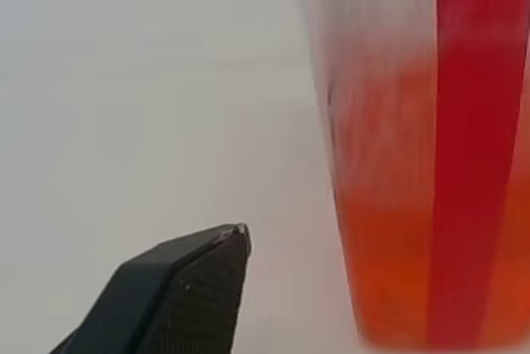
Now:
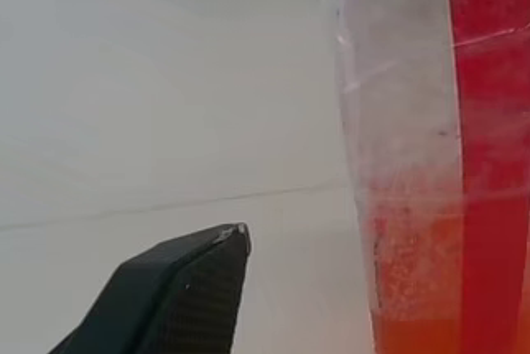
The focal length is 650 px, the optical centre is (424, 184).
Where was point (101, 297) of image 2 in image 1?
on the gripper
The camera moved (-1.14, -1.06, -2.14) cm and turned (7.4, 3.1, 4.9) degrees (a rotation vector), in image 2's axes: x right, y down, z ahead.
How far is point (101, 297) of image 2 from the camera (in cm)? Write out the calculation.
Same point in image 1: it moves with the camera, so can't triangulate
Depth by eye: about 7.1 cm
